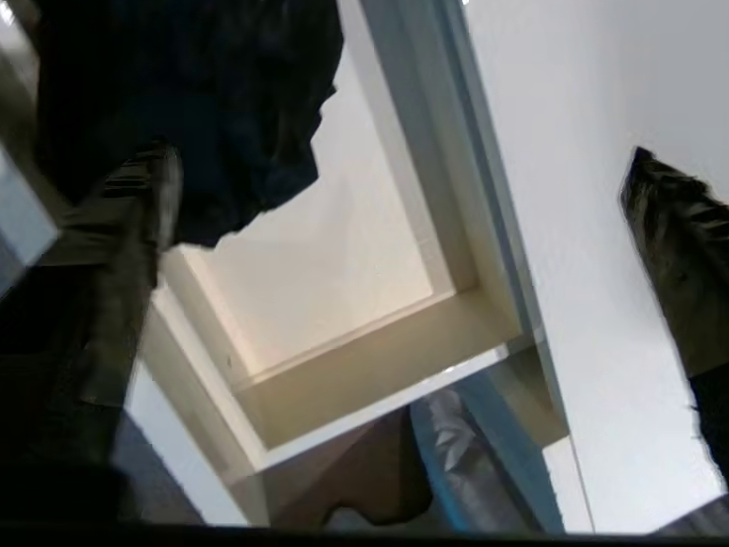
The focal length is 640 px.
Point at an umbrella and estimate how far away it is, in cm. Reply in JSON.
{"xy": [184, 31], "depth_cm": 25.9}
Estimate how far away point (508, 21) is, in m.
0.259
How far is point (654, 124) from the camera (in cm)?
29.9
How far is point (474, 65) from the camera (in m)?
0.267
